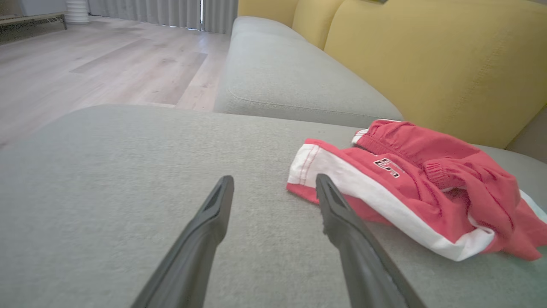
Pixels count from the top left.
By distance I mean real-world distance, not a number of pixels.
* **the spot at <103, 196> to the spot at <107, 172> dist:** 3.4 centimeters
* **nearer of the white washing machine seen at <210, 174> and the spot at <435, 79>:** not in view
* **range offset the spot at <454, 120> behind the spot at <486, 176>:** 36.1 centimeters
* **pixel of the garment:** <418, 193>
